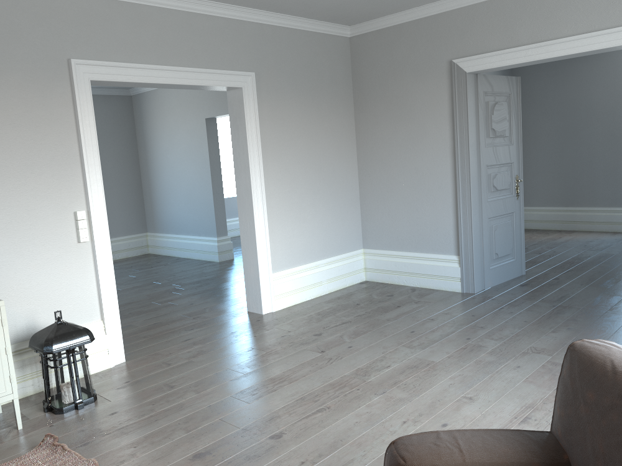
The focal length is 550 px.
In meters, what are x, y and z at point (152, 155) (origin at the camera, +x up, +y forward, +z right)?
(1.26, 8.95, -2.58)

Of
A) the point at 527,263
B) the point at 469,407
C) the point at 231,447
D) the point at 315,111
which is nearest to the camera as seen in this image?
the point at 231,447

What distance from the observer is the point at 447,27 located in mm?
5097

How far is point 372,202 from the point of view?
6.00 metres

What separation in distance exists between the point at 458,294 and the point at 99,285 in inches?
128

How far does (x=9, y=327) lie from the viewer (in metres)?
3.56

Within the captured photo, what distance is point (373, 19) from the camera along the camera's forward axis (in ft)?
18.2

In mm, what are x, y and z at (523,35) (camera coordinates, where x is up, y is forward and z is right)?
(1667, 4642, 1788)

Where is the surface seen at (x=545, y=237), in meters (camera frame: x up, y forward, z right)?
(-0.06, 8.07, 3.43)

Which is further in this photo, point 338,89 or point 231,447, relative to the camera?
point 338,89

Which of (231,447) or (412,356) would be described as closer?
(231,447)

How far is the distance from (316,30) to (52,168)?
118 inches

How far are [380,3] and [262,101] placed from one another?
4.55ft

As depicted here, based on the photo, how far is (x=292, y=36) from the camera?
17.3ft

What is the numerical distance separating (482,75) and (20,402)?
4.63m

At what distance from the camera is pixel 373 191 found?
597 cm

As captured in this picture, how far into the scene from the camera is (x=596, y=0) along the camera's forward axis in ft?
13.9

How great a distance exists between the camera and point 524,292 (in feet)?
17.1

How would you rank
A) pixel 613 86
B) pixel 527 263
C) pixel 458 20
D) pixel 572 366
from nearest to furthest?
pixel 572 366 < pixel 458 20 < pixel 527 263 < pixel 613 86

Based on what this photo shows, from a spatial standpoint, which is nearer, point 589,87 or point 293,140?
point 293,140

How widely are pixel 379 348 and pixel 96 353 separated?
2.03 metres

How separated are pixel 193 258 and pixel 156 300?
2529mm

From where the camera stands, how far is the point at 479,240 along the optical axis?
209 inches
